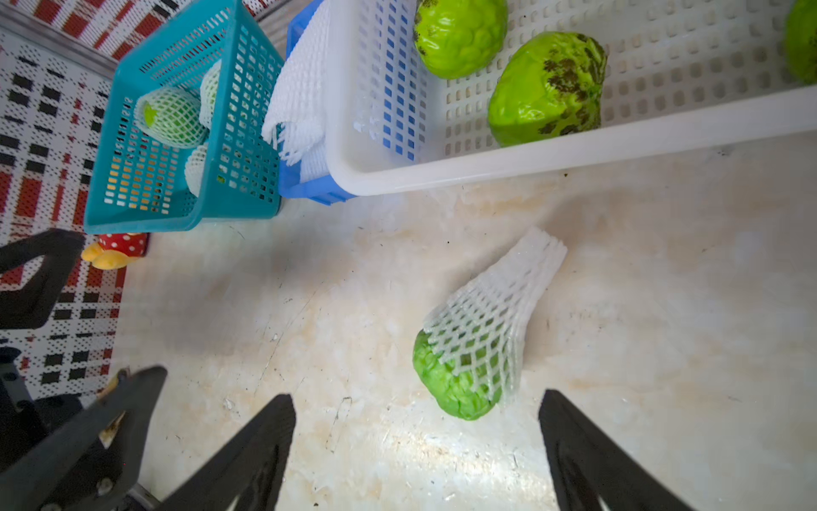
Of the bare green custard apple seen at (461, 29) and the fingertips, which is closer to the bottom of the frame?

The fingertips.

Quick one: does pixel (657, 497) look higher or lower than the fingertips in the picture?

Lower.

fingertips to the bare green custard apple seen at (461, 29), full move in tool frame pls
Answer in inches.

Right 1.3 in; up 5.1 in; forward 7.5 in.

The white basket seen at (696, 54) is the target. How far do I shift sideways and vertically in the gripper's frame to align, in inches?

Right 7.2 in; up 4.4 in.

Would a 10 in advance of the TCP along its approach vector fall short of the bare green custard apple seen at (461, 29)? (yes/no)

No.

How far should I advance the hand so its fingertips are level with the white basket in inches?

6.2 in.

